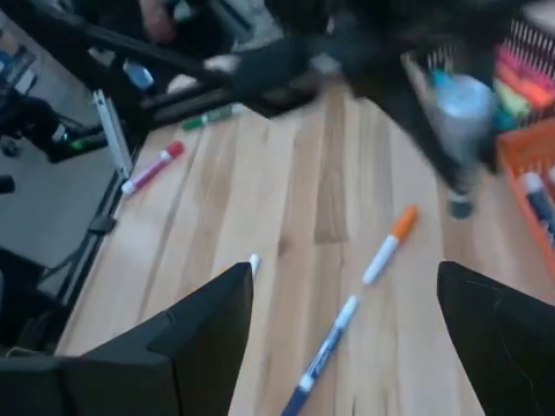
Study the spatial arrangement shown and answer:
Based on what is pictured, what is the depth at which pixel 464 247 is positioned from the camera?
0.316 metres

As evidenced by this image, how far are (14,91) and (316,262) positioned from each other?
70.0 cm

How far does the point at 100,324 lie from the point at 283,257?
26.8 centimetres

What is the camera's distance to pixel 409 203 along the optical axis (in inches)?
14.46

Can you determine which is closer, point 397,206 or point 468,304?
point 468,304

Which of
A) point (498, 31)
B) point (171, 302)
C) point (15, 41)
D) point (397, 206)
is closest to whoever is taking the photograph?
point (498, 31)

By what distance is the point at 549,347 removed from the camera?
5.9 centimetres

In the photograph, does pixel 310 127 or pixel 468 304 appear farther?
pixel 310 127

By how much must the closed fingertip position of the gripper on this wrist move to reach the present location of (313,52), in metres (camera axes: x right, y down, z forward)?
(-0.002, -0.093, 0.069)

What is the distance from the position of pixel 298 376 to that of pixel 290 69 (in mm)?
265

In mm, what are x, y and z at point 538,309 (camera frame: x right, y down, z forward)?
(52, 20, 69)

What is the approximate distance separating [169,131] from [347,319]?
49.5cm

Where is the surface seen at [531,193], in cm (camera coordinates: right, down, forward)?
(21.0, -1.2, 29.1)

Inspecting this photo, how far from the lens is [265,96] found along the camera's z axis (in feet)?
0.632

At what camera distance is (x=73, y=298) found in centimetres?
55.5

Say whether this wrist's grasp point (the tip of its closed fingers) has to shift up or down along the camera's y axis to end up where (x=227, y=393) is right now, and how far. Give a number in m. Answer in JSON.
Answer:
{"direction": "down", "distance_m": 0.023}

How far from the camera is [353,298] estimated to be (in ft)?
1.110

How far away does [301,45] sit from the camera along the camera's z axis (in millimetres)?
179

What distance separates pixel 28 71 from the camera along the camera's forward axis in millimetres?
3692

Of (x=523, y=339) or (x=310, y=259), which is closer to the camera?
(x=523, y=339)

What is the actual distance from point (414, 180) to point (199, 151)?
13.83 inches

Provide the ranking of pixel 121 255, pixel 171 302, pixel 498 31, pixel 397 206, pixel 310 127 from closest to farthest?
pixel 498 31
pixel 397 206
pixel 171 302
pixel 310 127
pixel 121 255

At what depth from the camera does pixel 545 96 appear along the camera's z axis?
1.082 feet

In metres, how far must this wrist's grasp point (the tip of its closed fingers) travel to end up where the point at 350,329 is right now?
0.244

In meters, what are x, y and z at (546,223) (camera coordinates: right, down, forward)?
(0.209, 0.012, 0.273)

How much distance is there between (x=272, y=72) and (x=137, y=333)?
0.140 meters

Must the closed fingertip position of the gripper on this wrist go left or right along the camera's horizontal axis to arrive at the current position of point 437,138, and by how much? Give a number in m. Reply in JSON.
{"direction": "right", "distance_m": 0.055}
